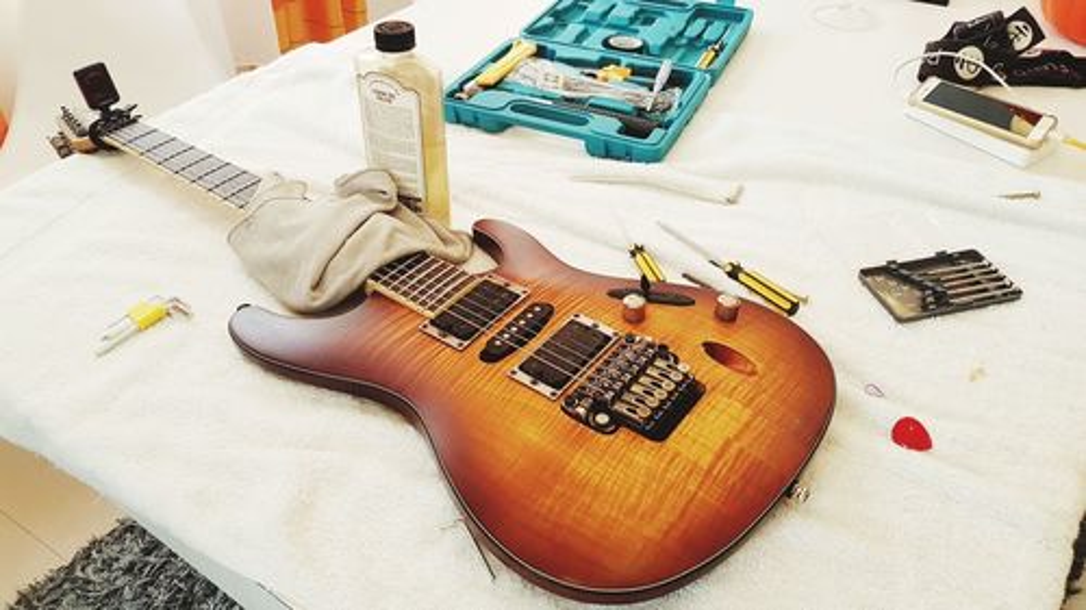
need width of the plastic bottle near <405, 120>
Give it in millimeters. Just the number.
78
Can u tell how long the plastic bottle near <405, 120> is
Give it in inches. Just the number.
7.6
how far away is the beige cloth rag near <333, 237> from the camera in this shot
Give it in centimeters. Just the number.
99.5
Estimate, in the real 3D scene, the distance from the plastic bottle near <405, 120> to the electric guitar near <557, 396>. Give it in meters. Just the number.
0.334
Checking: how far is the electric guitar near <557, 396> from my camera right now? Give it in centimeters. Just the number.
86.6
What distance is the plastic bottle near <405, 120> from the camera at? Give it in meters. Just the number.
1.027
